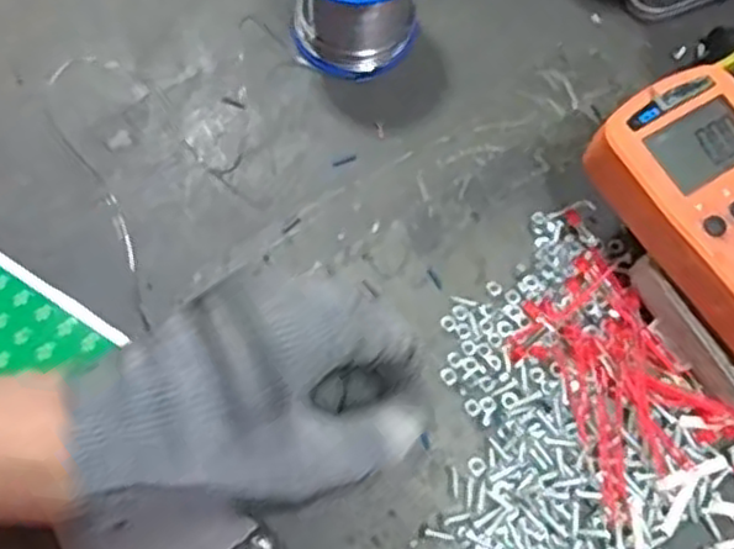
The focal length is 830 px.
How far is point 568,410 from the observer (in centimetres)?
36.4

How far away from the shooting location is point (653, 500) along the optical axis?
1.156 feet

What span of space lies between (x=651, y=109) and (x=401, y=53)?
141mm

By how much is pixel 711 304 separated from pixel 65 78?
32.3cm

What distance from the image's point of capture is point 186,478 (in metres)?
0.27

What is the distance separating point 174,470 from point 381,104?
225 millimetres

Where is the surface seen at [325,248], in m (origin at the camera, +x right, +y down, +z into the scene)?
(-0.020, -0.013, 0.394)

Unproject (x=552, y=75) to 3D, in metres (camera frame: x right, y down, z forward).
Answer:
(0.098, -0.105, 0.433)

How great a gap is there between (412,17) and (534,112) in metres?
0.08

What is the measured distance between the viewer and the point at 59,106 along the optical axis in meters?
0.42

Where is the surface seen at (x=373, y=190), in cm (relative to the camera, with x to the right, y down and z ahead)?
(0.3, -4.1, 40.6)

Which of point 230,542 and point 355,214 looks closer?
point 230,542

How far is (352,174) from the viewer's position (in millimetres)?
409

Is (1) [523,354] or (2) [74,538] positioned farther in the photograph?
(1) [523,354]

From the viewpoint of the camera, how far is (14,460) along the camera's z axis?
0.885ft

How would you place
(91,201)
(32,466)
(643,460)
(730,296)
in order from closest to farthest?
(32,466)
(730,296)
(643,460)
(91,201)

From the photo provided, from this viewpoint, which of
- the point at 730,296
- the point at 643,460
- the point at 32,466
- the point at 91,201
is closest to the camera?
the point at 32,466

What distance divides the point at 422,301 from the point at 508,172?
8.1 cm

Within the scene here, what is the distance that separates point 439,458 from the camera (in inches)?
14.21

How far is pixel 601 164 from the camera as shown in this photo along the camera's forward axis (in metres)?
0.34

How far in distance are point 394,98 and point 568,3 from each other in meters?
0.12

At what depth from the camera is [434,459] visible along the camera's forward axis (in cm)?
36.1
